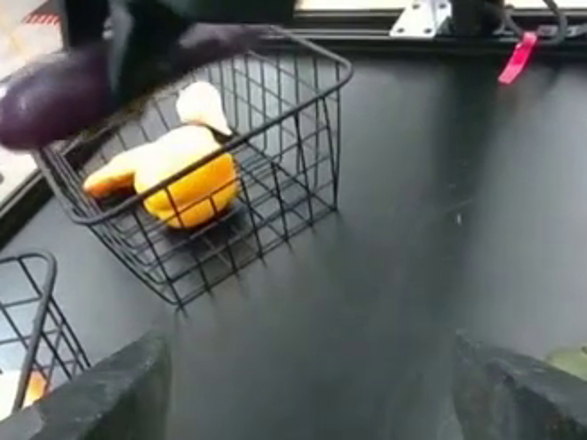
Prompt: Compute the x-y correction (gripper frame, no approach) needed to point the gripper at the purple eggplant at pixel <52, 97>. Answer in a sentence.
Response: To center the purple eggplant at pixel <52, 97> on the tool axis, the gripper moves 0.110 m to the left and 0.031 m up.

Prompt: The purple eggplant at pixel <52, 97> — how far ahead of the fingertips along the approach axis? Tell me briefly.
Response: Something like 0.191 m.

